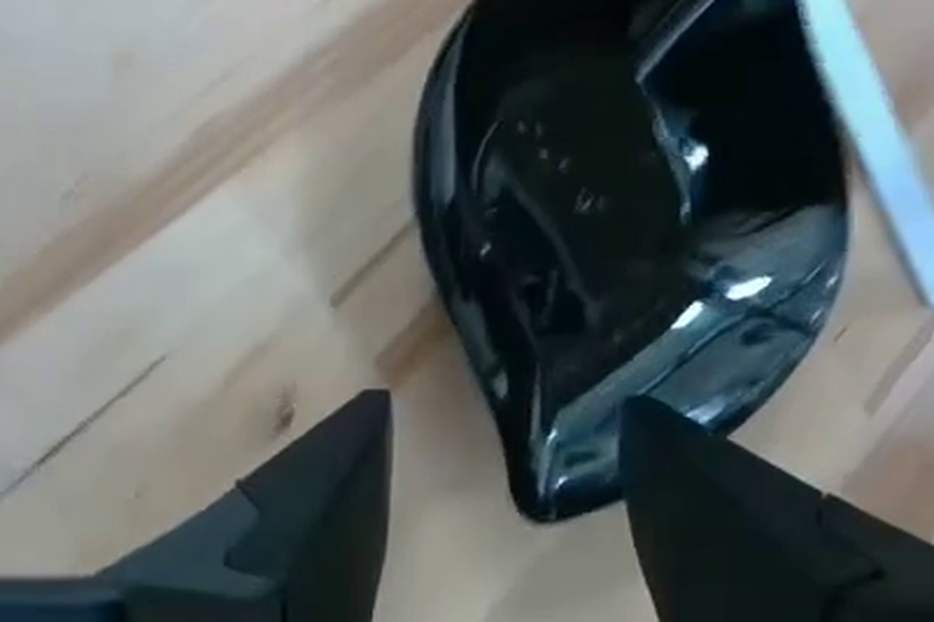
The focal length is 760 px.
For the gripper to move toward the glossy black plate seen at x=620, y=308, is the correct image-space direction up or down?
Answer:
up
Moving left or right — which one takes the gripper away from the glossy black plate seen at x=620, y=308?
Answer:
left
